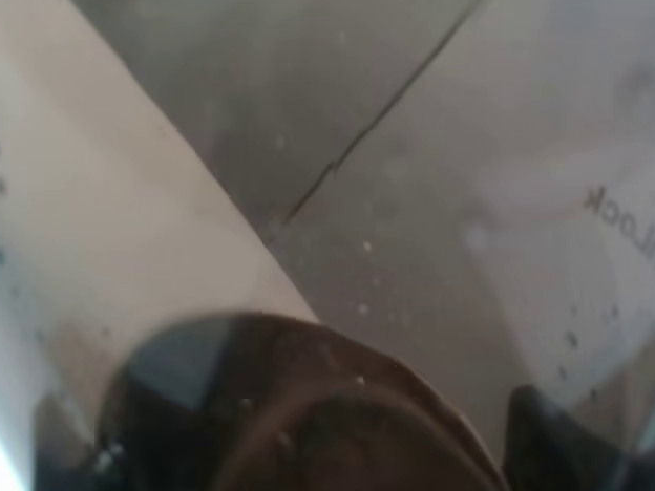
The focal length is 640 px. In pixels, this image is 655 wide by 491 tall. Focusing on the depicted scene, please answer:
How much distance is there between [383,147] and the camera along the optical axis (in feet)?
1.442

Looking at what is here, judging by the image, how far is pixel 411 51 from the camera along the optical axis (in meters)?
0.422

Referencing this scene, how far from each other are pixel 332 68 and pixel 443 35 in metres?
0.076

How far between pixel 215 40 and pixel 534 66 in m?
0.211

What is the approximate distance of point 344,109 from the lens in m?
0.441

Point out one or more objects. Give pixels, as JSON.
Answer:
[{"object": "bottle", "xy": [298, 415]}]

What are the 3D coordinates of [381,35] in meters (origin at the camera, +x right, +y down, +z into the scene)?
(0.036, -0.138, 0.423)

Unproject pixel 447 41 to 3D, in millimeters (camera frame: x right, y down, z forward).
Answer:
(78, -132, 417)

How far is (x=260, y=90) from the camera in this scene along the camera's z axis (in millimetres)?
449

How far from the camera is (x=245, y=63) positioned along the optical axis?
0.445 m

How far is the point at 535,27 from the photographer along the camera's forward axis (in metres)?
0.401

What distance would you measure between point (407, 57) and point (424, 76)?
1.7 cm

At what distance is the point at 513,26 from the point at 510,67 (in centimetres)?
2.5

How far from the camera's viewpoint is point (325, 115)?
17.53 inches

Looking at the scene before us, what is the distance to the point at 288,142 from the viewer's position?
1.499 ft
